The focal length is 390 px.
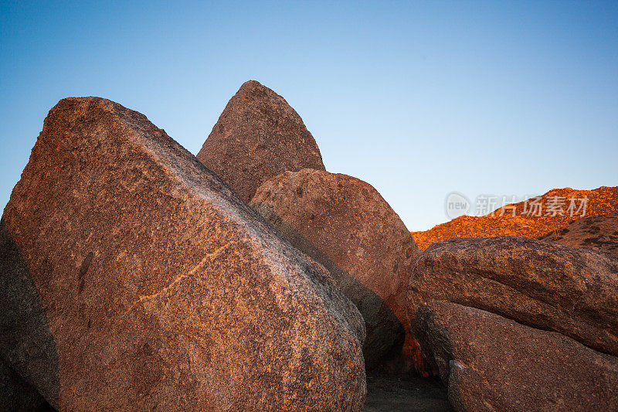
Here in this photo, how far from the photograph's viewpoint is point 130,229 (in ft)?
7.60

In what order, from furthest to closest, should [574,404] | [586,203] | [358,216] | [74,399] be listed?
[586,203] → [358,216] → [574,404] → [74,399]

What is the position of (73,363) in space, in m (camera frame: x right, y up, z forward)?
(-1.43, -0.95, 2.34)

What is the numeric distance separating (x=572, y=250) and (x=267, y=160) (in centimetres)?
335

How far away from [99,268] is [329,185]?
2563 mm

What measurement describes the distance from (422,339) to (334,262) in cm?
113

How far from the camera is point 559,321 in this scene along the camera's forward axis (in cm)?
303

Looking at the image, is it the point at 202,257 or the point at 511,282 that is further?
the point at 511,282

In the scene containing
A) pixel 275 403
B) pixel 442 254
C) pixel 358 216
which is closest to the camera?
pixel 275 403

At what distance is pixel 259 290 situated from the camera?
75.7 inches

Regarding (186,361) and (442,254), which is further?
(442,254)

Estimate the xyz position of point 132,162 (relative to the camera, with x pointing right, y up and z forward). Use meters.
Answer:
(-1.10, 0.27, 2.42)

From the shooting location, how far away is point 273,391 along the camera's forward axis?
5.95 ft

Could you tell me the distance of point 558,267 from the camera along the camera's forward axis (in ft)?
9.63

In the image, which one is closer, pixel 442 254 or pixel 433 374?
pixel 442 254

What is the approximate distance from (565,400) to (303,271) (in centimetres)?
222

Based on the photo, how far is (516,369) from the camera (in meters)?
2.97

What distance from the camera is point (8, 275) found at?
2613mm

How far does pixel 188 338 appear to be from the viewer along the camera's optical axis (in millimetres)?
2045

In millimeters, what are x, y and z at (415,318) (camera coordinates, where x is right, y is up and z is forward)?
(1021, -1084, 3723)

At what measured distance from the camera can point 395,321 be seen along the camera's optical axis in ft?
14.6

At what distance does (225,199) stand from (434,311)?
2191 mm

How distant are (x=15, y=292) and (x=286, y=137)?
11.5 feet
